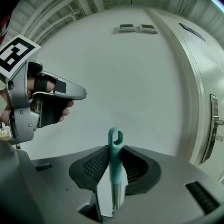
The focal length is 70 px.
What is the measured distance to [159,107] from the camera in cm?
17.1

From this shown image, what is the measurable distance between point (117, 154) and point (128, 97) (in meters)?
0.15

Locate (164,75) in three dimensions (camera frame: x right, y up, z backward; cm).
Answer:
(17.3, 12.1, -16.8)

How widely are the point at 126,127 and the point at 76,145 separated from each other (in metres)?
0.20

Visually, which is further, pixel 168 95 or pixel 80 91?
pixel 168 95

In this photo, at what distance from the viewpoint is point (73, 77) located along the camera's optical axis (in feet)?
0.80

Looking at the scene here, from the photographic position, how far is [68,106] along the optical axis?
13.4 centimetres

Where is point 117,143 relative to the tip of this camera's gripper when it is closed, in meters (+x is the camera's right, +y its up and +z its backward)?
(0.010, 0.003, 0.007)

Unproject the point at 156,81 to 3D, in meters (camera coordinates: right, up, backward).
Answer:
(0.142, 0.096, -0.174)

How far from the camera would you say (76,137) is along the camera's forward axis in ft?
0.76

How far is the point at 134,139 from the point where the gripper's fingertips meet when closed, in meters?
0.11

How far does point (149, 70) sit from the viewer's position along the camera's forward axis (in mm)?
179

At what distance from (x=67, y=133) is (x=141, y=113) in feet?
0.95

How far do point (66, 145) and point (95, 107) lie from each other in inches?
8.73

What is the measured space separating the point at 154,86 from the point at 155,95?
1.13 inches

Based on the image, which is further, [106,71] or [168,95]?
[106,71]

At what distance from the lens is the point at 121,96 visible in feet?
0.65

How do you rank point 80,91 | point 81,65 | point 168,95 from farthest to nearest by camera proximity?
point 81,65 → point 168,95 → point 80,91

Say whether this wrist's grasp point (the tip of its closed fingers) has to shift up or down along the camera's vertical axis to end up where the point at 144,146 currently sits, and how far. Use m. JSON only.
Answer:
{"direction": "down", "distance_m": 0.056}

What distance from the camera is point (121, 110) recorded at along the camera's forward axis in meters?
0.20

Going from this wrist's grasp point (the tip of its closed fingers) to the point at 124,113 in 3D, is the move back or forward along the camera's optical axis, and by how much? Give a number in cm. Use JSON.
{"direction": "forward", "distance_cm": 8.7}

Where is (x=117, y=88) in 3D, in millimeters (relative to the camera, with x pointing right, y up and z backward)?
(18, 73, -200)

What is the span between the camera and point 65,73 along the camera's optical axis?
0.26m

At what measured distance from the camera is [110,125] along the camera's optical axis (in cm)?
20.2

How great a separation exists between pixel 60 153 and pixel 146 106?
0.44 metres

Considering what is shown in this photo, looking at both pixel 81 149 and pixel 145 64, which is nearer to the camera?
pixel 145 64

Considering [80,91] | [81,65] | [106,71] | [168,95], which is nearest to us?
[80,91]
